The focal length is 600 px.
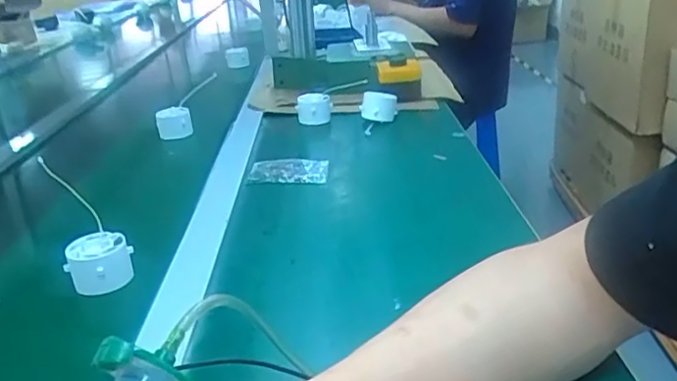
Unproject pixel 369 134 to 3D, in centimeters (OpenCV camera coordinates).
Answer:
(4.3, -7.9, 84.3)

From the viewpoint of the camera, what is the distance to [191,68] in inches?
77.94

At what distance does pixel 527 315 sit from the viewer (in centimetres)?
35.3

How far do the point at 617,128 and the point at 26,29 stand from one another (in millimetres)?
1886

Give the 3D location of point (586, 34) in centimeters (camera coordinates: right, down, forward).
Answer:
(81.3, -51.0, 198.0)

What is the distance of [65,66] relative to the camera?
78.12 inches

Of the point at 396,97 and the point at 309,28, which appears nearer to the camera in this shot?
the point at 396,97

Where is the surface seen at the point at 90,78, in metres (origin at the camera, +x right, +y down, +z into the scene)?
(-0.856, -0.388, 2.085)

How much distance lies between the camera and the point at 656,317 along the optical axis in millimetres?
337

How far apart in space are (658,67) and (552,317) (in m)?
1.314

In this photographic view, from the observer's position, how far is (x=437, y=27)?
172.2 cm

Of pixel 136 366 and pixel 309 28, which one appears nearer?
pixel 136 366

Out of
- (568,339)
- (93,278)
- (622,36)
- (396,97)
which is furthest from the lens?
(622,36)

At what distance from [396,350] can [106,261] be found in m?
0.289

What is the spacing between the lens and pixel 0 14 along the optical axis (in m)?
1.831

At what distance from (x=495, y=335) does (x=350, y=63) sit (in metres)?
0.745

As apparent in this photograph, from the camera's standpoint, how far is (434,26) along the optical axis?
5.688 ft

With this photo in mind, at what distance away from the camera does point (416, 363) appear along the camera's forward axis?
324mm

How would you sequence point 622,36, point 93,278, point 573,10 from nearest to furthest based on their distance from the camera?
point 93,278 → point 622,36 → point 573,10

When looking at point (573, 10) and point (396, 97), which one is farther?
point (573, 10)

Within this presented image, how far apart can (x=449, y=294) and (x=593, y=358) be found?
0.321 feet

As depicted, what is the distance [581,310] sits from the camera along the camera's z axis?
36.0 cm

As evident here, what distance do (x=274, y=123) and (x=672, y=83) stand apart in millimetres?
1046
